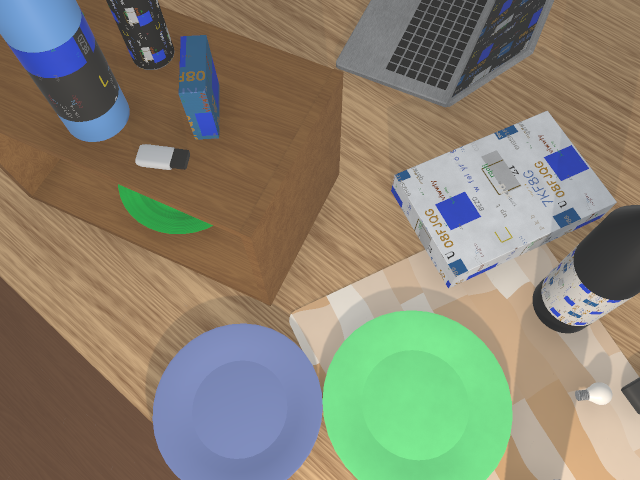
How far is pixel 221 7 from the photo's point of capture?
1092 mm

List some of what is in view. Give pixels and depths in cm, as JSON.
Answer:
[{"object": "plug", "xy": [162, 157], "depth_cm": 65.6}]

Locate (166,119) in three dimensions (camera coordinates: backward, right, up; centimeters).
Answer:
(-69.1, -18.3, 14.3)

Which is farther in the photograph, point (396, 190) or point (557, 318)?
point (396, 190)

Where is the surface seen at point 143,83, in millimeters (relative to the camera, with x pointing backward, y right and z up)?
(-713, -217, 192)

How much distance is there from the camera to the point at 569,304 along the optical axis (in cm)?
75.3

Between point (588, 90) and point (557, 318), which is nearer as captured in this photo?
point (557, 318)

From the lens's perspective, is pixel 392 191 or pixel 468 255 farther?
pixel 392 191

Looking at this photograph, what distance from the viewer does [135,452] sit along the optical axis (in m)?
1.468

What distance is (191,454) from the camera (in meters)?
0.765

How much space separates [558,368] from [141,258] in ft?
2.070

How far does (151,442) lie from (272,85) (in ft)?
3.625

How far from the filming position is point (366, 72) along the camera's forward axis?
1.013 metres

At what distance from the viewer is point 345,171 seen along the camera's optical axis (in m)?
0.947

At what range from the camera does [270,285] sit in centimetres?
80.3

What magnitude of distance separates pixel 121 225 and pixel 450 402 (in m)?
0.553

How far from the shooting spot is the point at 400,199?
0.903 metres

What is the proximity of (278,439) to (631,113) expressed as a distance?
787 mm
